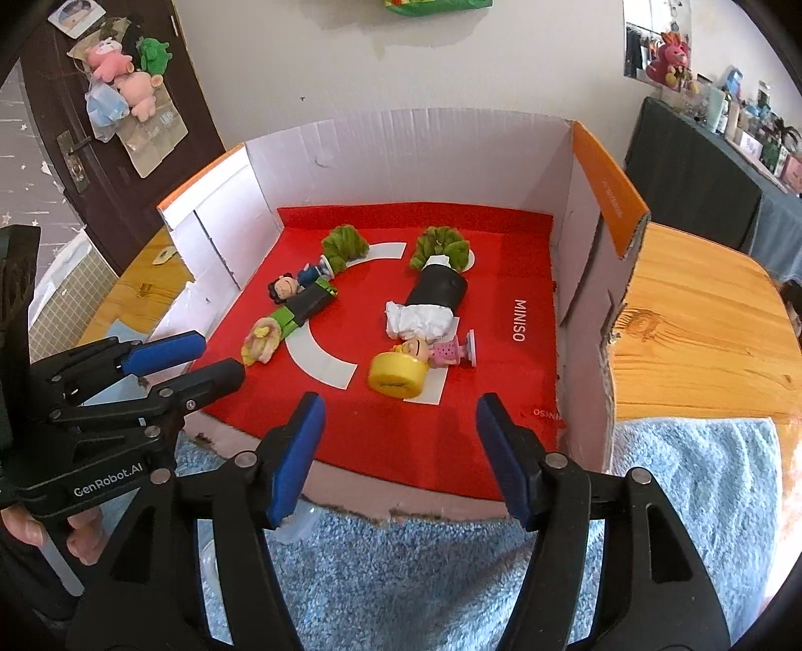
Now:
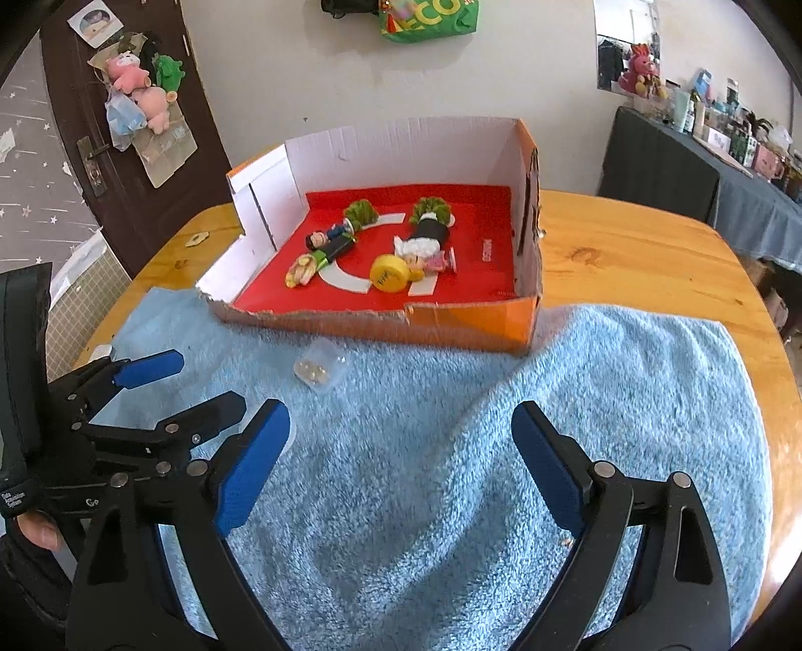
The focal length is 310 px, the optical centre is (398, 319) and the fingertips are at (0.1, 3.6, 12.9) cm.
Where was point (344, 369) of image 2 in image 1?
[314, 516]
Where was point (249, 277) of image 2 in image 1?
[207, 330]
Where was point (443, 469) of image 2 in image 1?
out of view
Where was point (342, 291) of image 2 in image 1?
[313, 381]
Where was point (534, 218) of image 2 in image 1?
[609, 315]
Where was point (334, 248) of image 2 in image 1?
[305, 305]
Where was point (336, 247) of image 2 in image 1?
[307, 303]
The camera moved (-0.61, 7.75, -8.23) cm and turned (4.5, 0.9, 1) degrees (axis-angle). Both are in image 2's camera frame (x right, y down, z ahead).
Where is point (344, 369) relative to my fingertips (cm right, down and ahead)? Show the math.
Same point in image 1: (314, 516)
Lens distortion: too large to triangulate
Estimated depth: about 20.3 cm
Right of the camera = (x - centre x) * depth / focal length = (344 - 398) * 20.3 / 310 = -3.5 cm
Down from the camera = (y - centre y) * depth / focal length = (369 - 319) * 20.3 / 310 = 3.3 cm
From the fingertips = (right, down, depth) - fingertips = (-3.5, 3.3, 20.3) - (0.1, 3.6, 12.9) = (-3.6, -0.3, 7.4) cm
If I closed now, would that point be between the fingertips? no
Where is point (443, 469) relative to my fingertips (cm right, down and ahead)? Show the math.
Same point in image 1: out of view, so can't triangulate
Estimated depth: about 14.5 cm
Right of the camera: about 2.3 cm
Down from the camera: about 7.7 cm
From the fingertips = (right, down, depth) - fingertips = (2.3, 7.7, 14.5) - (0.1, 3.6, 12.9) = (2.2, 4.1, 1.6) cm
If I closed now, would that point be between the fingertips? no
